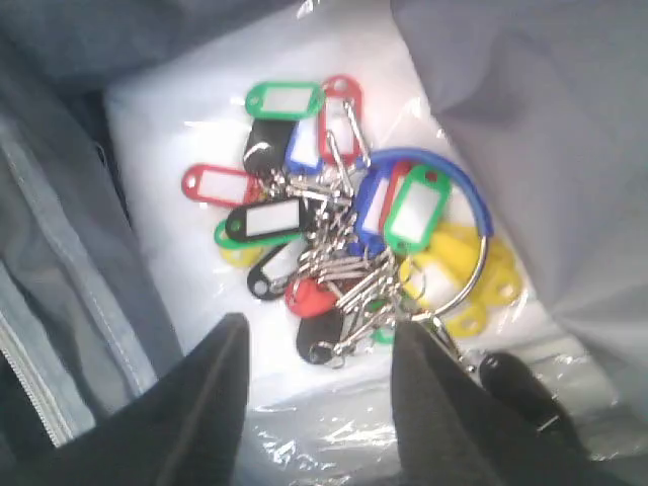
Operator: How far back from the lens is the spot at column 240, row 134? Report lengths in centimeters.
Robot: 27.7 cm
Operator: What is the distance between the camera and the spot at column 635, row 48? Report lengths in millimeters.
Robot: 182 mm
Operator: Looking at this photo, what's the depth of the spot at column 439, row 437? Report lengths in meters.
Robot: 0.080 m
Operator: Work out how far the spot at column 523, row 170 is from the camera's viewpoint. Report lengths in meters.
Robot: 0.192 m
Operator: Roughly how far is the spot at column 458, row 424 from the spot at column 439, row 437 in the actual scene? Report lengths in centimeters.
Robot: 0.6 cm
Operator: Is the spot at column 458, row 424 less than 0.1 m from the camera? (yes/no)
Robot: Yes
